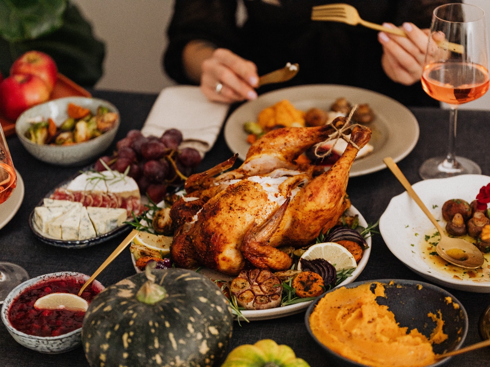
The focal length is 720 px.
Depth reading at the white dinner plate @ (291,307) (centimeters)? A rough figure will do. 76 cm
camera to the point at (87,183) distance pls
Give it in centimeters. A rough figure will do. 99 cm
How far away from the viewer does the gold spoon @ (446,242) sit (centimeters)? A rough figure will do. 85 cm
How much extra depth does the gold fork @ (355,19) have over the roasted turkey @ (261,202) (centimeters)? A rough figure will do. 28 cm
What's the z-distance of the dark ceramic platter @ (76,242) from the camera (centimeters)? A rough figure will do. 89 cm
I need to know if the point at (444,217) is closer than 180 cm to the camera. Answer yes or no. yes
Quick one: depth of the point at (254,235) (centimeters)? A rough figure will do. 79 cm
